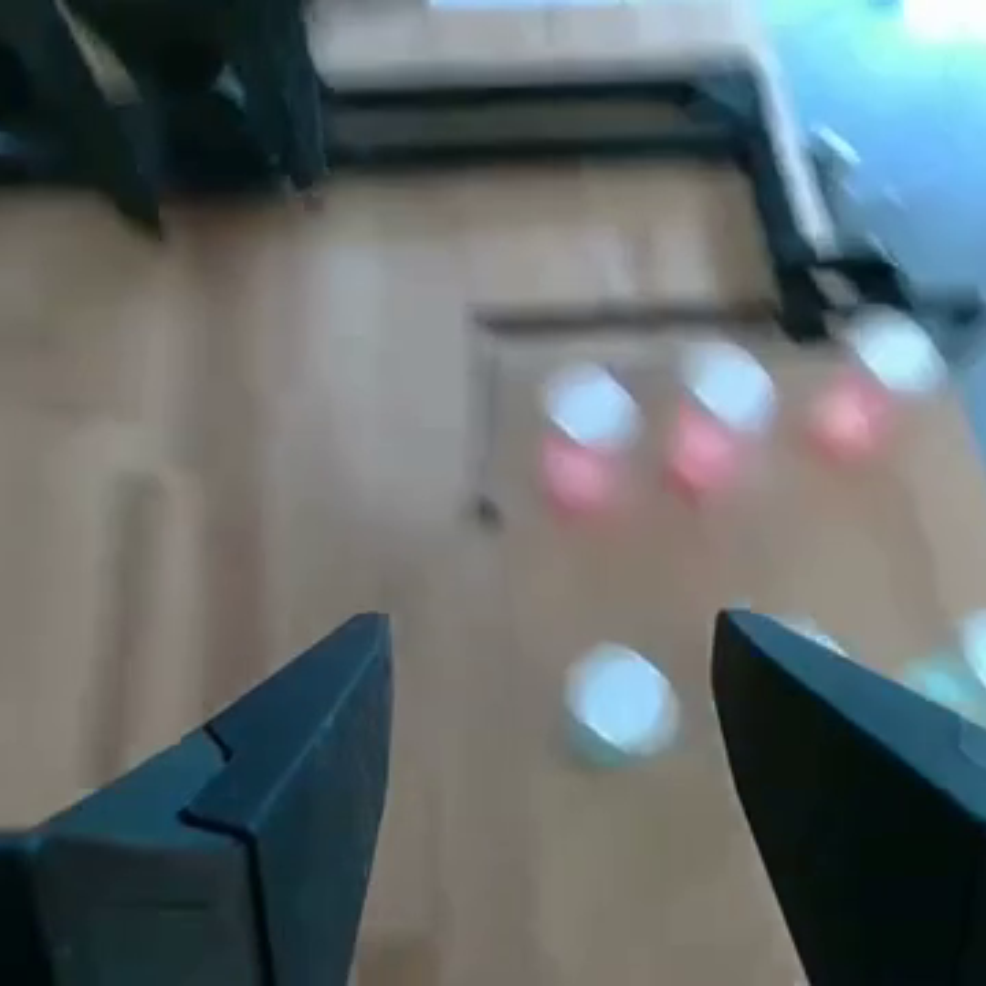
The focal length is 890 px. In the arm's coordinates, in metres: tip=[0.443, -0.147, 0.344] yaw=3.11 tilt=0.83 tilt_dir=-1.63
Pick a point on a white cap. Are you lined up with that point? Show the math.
White cap: pixel (590, 406)
Where the gripper would land if lowered vertically: (482, 865)
Error right in the image: about 0.028 m
Error up in the image: about 0.124 m
Image right, in the arm's axes = (cos(yaw), sin(yaw)) = (cos(3.11), sin(3.11)) = (-1.000, 0.032)
Image up, in the arm's axes = (-sin(yaw), cos(yaw)) = (-0.032, -1.000)
Move = error right * image right + error up * image up = 0.028 * (-1.000, 0.032) + 0.124 * (-0.032, -1.000) = (-0.032, -0.123) m
Target = tip + move = (0.443, -0.147) + (-0.032, -0.123) = (0.411, -0.270) m
Distance to move = sqrt((-0.032)^2 + (-0.123)^2) = 0.127 m
Lined up (within 0.02 m)? 0.127 >= 0.02, so no
